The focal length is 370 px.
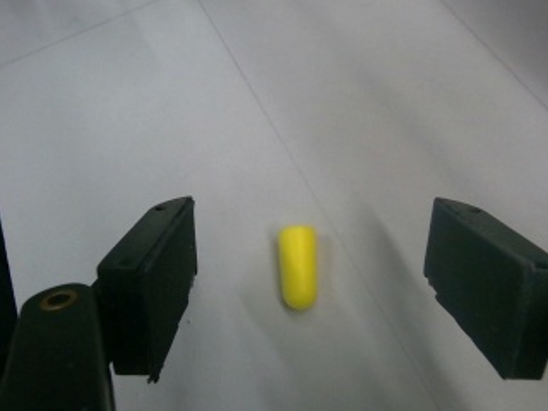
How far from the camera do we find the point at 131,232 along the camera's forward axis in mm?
79

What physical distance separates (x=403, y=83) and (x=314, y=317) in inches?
3.80

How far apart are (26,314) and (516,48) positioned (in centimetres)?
18.1

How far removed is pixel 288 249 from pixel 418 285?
1.72 inches

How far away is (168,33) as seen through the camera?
0.548 feet

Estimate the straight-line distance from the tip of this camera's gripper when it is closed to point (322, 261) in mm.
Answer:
18

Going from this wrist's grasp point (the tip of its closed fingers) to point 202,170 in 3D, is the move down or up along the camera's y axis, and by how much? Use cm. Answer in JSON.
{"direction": "up", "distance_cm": 2.0}

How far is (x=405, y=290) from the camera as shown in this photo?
11.8 cm

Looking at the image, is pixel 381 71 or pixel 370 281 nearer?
pixel 370 281

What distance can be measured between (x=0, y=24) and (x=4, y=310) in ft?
0.513

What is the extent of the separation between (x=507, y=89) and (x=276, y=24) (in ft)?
0.321

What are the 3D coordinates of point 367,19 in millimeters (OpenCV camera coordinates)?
(40, -80, 159)

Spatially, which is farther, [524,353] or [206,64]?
[206,64]

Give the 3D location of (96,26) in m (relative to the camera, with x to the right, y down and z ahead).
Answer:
(-0.082, -0.083, 0.173)

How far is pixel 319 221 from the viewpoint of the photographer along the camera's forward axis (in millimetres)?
129

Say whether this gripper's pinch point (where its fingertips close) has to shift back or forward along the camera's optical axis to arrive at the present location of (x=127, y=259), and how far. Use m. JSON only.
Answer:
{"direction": "back", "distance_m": 0.044}

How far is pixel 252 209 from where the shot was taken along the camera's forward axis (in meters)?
0.133

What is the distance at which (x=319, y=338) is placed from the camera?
11.5cm

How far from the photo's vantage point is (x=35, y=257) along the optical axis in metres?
0.134

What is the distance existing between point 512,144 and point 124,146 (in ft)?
0.479

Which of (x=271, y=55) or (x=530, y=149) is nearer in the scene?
(x=530, y=149)

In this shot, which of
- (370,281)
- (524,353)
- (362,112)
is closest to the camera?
(524,353)

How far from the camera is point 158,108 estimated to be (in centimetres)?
15.3

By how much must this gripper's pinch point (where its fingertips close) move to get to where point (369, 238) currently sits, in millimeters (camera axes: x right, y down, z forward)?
(22, 5, 13)

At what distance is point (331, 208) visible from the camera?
130 mm

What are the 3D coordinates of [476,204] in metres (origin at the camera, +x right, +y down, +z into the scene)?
(0.069, 0.000, 0.126)

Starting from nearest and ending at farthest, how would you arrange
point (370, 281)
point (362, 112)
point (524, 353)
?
1. point (524, 353)
2. point (370, 281)
3. point (362, 112)
